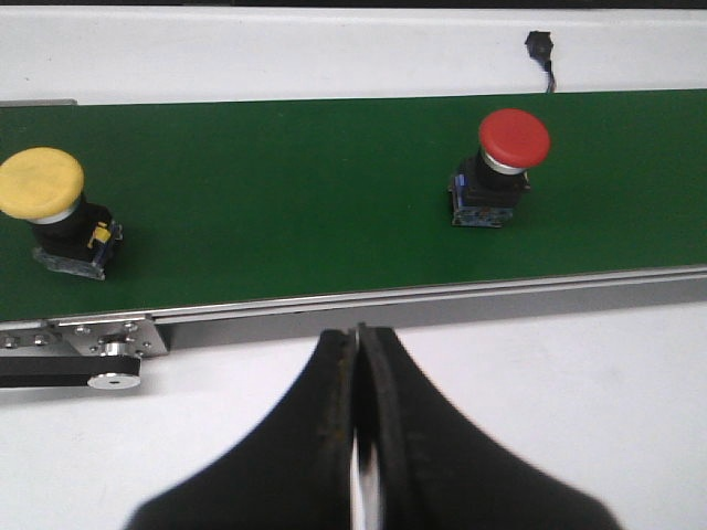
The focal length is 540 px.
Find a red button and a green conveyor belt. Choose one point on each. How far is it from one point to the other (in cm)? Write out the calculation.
Red button: pixel (514, 137), depth ≈ 29.0 cm
Green conveyor belt: pixel (268, 199), depth ≈ 33.6 cm
Difference in the image plane ≈ 14.2 cm
Depth difference = 33.6 - 29.0 = 4.6 cm
Total distance = √(difference in the image plane² + depth difference²) = √(14.2² + 4.6²) = 14.9 cm
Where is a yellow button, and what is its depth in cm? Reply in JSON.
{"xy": [40, 177], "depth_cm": 24.4}
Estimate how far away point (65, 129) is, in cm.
34.5
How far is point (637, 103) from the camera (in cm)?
40.5
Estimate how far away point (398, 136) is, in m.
0.369
